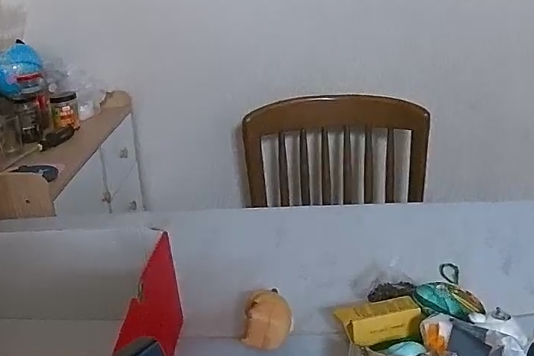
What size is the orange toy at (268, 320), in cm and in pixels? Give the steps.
Actual size ≈ 5.7 cm
Edges: (265, 349), (272, 290)
Apparent size = √((272 − 265)² + (349 − 290)²) = 59 px
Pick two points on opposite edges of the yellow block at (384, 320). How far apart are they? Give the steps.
Actual size ≈ 7.6 cm
Edges: (345, 328), (422, 314)
Apparent size = √((422 − 345)² + (328 − 314)²) = 78 px
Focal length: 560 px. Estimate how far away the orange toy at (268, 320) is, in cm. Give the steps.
Depth = focal length × actual size / apparent size = 560 × 5.7 / 59 = 54.1 cm
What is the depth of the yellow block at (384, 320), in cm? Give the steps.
Depth = focal length × actual size / apparent size = 560 × 7.6 / 78 = 54.6 cm
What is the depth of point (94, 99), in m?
1.22
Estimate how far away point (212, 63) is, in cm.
135.5
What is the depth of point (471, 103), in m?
1.46
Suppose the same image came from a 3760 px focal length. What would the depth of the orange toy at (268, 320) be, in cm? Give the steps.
Depth = focal length × actual size / apparent size = 3760 × 5.7 / 59 = 363.3 cm
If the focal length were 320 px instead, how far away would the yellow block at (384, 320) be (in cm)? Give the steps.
Depth = focal length × actual size / apparent size = 320 × 7.6 / 78 = 31.2 cm
